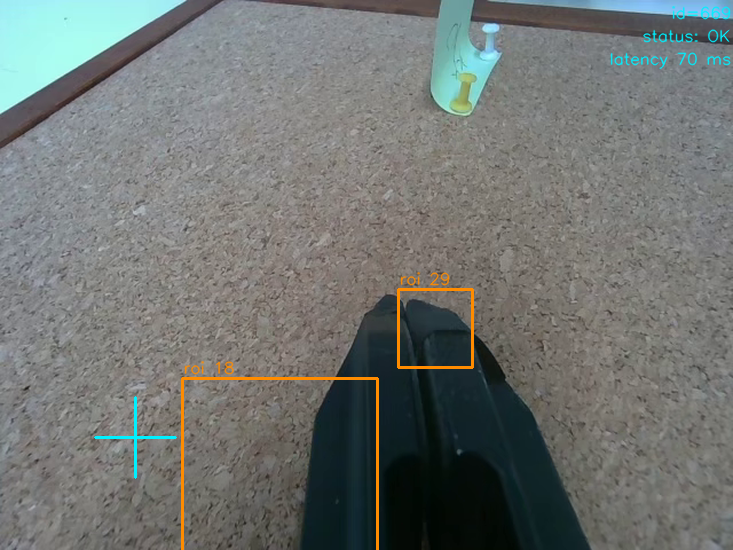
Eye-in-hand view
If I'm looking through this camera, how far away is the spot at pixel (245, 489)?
8.7 cm.
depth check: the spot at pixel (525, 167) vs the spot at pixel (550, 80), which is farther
The spot at pixel (550, 80).
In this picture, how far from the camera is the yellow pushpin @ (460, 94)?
16.3 cm.
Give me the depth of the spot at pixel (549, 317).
10.6 cm.
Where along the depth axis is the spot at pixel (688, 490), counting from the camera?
8.1 cm.
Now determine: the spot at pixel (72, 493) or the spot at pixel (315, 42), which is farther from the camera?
The spot at pixel (315, 42).
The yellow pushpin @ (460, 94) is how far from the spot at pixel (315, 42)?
8.6 cm.
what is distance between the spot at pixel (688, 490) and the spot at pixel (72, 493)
11.8 cm.
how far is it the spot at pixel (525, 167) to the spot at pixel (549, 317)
5.7 cm.
